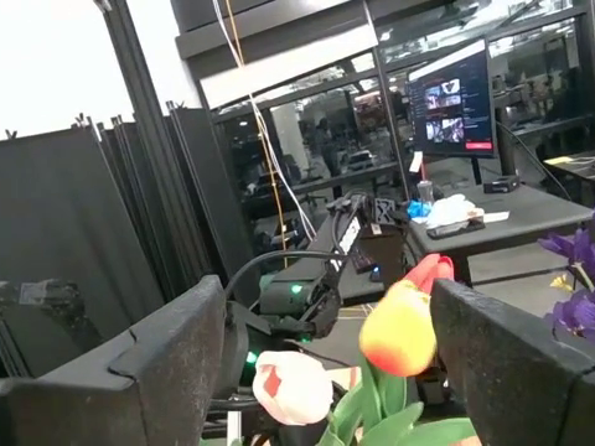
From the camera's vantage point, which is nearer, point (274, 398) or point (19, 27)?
point (274, 398)

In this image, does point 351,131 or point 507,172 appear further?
point 351,131

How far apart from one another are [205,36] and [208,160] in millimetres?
1163

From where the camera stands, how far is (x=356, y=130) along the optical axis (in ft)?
11.80

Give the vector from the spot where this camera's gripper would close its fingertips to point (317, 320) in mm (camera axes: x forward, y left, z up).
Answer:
(279, -9, -75)

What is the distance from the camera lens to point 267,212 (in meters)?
3.85

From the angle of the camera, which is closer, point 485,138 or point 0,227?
point 485,138

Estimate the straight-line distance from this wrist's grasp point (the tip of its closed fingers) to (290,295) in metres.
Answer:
0.30

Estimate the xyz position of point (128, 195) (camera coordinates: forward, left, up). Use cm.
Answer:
(257.2, 108.7, 18.0)

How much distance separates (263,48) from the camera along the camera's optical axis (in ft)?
11.25

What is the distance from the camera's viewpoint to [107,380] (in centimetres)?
5.7

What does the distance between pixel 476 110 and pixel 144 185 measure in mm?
2130

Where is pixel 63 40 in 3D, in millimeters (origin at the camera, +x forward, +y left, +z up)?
(2486, 1462, 1144)

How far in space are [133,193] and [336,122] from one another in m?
1.88

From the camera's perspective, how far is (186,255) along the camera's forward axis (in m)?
0.71

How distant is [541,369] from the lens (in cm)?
6.5

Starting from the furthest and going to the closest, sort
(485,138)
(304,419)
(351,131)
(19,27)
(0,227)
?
(351,131) > (19,27) > (0,227) > (485,138) > (304,419)

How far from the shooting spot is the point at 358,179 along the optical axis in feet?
11.99

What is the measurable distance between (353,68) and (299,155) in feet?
2.90

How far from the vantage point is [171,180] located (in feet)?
2.22

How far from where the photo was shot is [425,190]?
4.513 ft

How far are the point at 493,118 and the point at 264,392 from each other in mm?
991

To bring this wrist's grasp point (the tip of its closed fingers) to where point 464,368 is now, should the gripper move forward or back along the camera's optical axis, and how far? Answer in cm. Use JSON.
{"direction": "back", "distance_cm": 2.0}

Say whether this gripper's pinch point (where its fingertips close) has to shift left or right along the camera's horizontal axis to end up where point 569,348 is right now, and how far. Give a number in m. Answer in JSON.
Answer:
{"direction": "right", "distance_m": 0.035}

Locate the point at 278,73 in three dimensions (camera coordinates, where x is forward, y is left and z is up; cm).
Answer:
(347.5, 16.6, 129.4)

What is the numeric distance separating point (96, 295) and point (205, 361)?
2.54m

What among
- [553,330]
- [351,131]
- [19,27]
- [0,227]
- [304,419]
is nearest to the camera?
[553,330]
